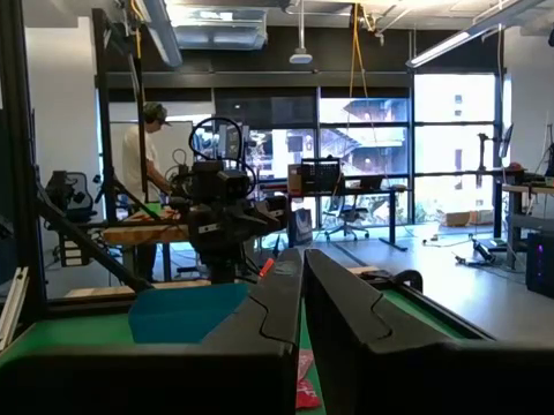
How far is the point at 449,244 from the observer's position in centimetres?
435.3

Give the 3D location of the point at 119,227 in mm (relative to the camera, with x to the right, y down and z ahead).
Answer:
(-795, 102, 1880)

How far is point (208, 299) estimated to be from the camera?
66.5 cm

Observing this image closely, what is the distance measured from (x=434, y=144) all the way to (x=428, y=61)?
1.053m

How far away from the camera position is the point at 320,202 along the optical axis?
14.554 ft

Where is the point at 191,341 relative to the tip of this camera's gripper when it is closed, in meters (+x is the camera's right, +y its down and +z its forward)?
(-0.137, 0.181, 0.443)

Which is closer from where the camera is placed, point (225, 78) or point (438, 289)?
point (438, 289)

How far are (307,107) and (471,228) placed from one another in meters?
2.531

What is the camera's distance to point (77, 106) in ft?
11.909

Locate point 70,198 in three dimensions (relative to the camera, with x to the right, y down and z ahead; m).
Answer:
(-1.267, -0.053, 2.281)

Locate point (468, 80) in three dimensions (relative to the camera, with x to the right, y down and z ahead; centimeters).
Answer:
(244.5, -163.2, 478.5)

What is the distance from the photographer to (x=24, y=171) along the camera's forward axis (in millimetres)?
680

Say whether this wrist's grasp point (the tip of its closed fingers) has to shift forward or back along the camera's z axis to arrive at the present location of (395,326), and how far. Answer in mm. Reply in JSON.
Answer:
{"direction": "back", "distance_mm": 46}

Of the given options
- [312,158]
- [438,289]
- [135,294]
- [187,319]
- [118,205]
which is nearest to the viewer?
[187,319]

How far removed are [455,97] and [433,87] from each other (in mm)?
303

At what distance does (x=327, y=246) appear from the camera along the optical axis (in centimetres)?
446.5

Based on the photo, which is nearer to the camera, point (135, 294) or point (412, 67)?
point (135, 294)

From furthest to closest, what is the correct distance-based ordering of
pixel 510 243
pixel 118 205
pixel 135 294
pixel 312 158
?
pixel 312 158, pixel 510 243, pixel 118 205, pixel 135 294

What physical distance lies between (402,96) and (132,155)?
3.536 m

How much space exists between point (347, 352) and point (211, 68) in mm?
4781

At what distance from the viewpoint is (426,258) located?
397.2cm

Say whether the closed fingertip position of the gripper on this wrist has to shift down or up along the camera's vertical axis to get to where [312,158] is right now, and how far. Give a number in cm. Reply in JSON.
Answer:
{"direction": "up", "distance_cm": 57.1}

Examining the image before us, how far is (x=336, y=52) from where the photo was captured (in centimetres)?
465.0

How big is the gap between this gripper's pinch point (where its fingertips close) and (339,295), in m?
0.034

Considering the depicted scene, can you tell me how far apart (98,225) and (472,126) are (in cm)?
464.2

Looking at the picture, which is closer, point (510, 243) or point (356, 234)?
point (510, 243)

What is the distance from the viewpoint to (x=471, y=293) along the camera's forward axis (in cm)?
297.6
